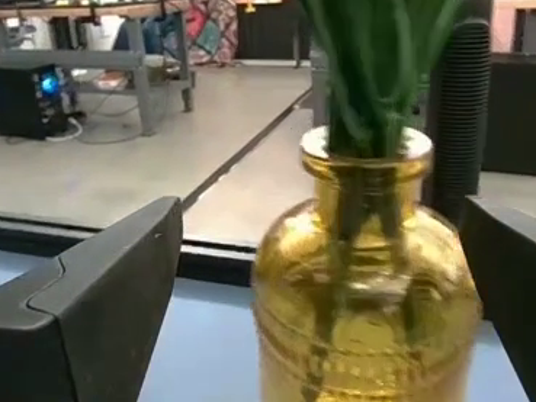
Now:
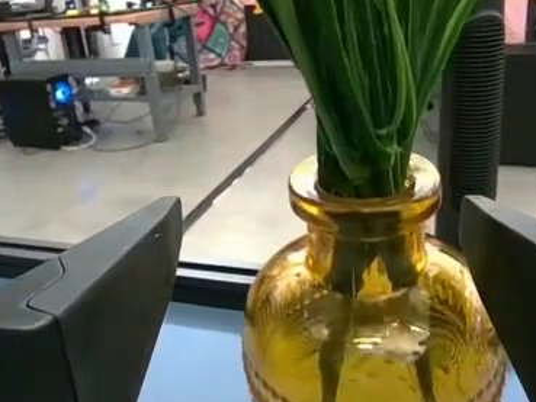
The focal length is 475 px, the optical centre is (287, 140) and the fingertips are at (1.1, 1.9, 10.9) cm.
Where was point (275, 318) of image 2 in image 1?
[282, 266]
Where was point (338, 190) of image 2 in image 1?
[343, 151]
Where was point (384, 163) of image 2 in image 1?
[383, 128]
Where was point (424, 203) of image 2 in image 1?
[417, 165]
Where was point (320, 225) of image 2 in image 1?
[325, 180]
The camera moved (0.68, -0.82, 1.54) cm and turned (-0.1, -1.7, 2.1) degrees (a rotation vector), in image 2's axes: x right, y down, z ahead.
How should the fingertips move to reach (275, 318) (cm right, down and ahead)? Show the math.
Same point in image 1: (282, 266)
Lens distortion: small
With the camera's turn undone = (282, 266) rotated by (0.1, 1.7, -2.1) degrees = (301, 265)
Parallax in y = 265 - 318 = -53 px
Pixels from centre = 265 - 140 = 125 px
Depth = (focal length * move down - pixels from centre * move ahead) / parallax = (475 * (-0.82) - 125 * 1.54) / (-53) = (-389.5 - 192.5) / (-53) = -582 / (-53) = 11.0 cm
Right of the camera = (x - centre x) * depth / focal length = (275 - 287) * 11.0 / 475 = -0.3 cm
Down from the camera = (y - centre y) * depth / focal length = (318 - 140) * 11.0 / 475 = 4.1 cm
Offset = (right, down, depth) - fingertips = (-0.3, 4.1, 11.0) - (1.1, 1.9, 10.9) = (-1.4, 2.2, 0.1) cm
Between the fingers? no
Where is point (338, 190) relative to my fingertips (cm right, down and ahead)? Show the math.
Same point in image 1: (343, 151)
Lens distortion: small
With the camera's turn undone = (343, 151) rotated by (0.1, 1.7, -2.1) degrees = (358, 148)
Parallax in y = 148 - 190 = -42 px
Pixels from centre = 148 - 140 = 8 px
Depth = (focal length * move down - pixels from centre * move ahead) / parallax = (475 * (-0.82) - 8 * 1.54) / (-42) = (-389.5 - 12.32) / (-42) = -401.82 / (-42) = 9.6 cm
Right of the camera = (x - centre x) * depth / focal length = (338 - 287) * 9.6 / 475 = 1.0 cm
Down from the camera = (y - centre y) * depth / focal length = (190 - 140) * 9.6 / 475 = 1.0 cm
Offset = (right, down, depth) - fingertips = (1.0, 1.0, 9.6) - (1.1, 1.9, 10.9) = (-0.1, -0.9, -1.3) cm
Between the fingers? maybe
